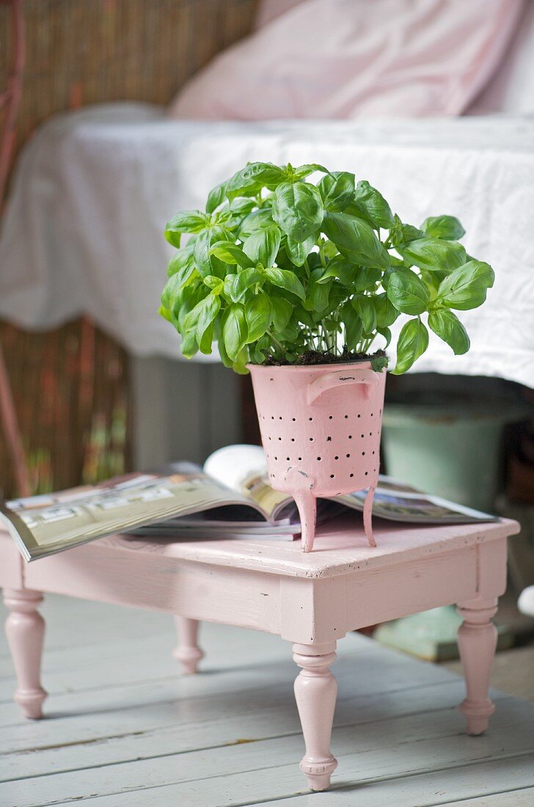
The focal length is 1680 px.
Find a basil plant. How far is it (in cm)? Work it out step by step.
Pixel: (315, 271)
Edge pixels: (169, 264), (491, 283)
Size in the image = √((491 − 169)² + (283 − 264)²) = 323 px
Physical size ≈ 28.7 cm
Distance from the camera = focal length × physical size / size in the image = 1680 × 28.7 / 323 = 149.3 cm
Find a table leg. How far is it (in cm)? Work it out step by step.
Pixel: (315, 709)
Edge pixels: (314, 646), (318, 789)
Size in the image = √((318 − 314)² + (789 − 646)²) = 143 px
Physical size ≈ 12.9 cm
Distance from the camera = focal length × physical size / size in the image = 1680 × 12.9 / 143 = 151.6 cm
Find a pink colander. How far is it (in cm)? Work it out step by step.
Pixel: (321, 433)
Edge pixels: (309, 366), (312, 549)
Size in the image = √((312 − 309)² + (549 − 366)²) = 183 px
Physical size ≈ 16.7 cm
Distance from the camera = focal length × physical size / size in the image = 1680 × 16.7 / 183 = 153.3 cm
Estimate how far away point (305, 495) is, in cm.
154.4
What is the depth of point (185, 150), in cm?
208.6
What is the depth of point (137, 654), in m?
1.948
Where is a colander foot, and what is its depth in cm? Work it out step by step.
Pixel: (369, 517)
Edge pixels: (370, 487), (370, 546)
Size in the image = 546 − 487 = 59 px
Physical size ≈ 5.4 cm
Distance from the camera = focal length × physical size / size in the image = 1680 × 5.4 / 59 = 153.8 cm
